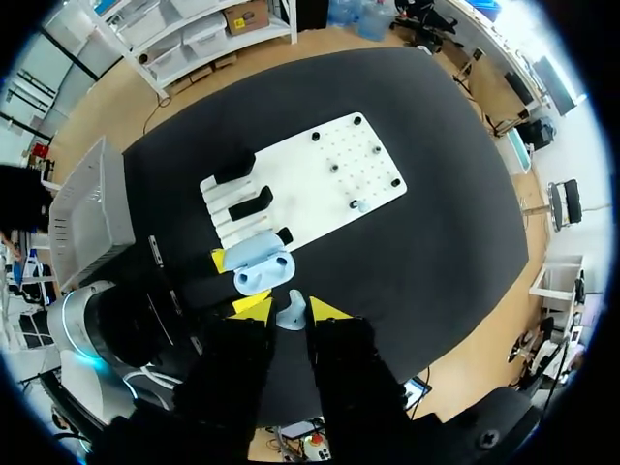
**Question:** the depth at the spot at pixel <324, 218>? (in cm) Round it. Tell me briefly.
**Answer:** Seen from the camera, the spot at pixel <324, 218> lies at a depth of 29 cm.

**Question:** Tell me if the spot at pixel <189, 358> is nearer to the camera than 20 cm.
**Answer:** no

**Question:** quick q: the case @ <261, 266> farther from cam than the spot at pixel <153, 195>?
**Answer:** no

